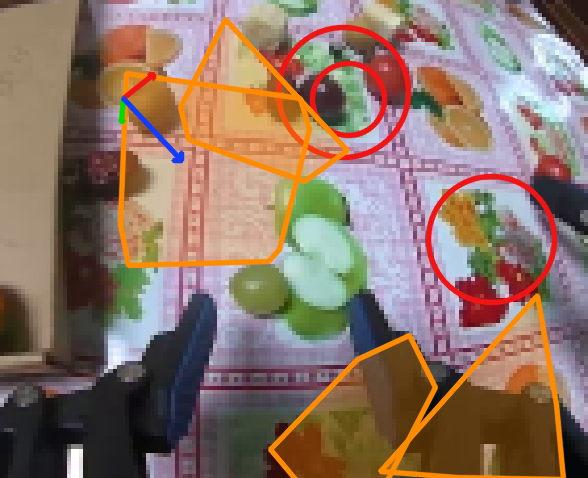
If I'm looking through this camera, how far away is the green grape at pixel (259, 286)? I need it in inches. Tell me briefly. Maybe 6.0 inches.
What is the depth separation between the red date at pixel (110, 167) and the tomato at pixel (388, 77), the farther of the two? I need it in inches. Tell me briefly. That's about 2.7 inches.
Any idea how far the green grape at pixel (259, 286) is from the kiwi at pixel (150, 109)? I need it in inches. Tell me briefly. Around 4.3 inches, point to point.
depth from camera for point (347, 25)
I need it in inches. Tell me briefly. Estimated at 9.8 inches.
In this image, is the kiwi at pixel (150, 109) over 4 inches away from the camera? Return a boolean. true
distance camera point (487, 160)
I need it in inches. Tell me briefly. 9.7 inches from the camera.
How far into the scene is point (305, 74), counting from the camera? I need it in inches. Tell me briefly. The camera is 9.3 inches from point (305, 74).
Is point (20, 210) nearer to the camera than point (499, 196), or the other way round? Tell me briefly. Point (20, 210), I think.
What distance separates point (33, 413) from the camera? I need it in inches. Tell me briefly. It's roughly 2.4 inches from the lens.
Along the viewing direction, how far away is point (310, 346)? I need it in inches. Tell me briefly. It's 6.4 inches away.
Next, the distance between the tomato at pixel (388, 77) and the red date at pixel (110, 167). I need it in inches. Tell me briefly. It's about 7.1 inches.
